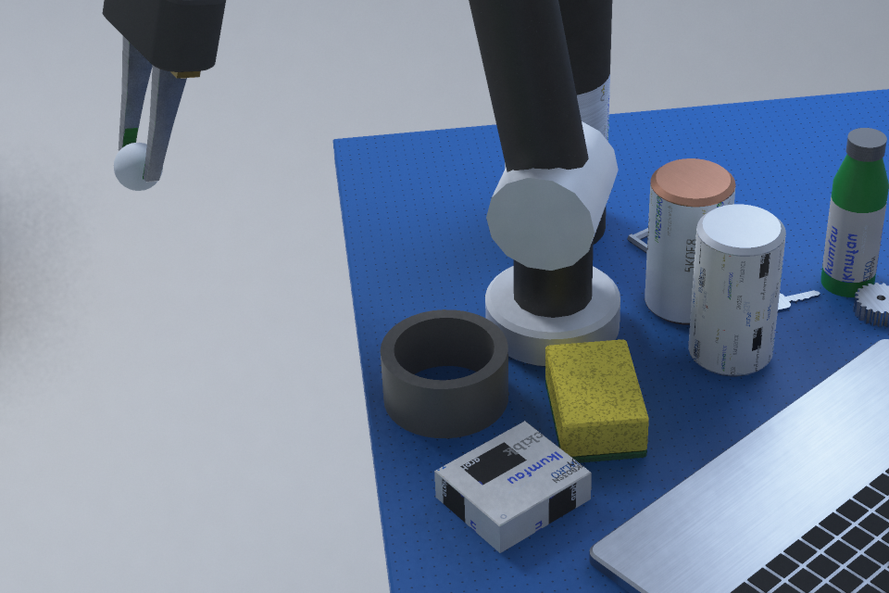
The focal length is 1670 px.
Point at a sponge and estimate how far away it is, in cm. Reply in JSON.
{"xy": [596, 401], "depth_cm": 122.4}
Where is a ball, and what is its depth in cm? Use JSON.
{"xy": [131, 167], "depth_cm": 136.0}
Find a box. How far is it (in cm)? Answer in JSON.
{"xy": [512, 485], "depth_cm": 117.0}
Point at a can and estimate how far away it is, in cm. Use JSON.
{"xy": [735, 289], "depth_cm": 124.6}
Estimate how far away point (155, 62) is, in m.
1.275
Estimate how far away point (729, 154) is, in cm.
156.1
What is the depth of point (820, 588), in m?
1.102
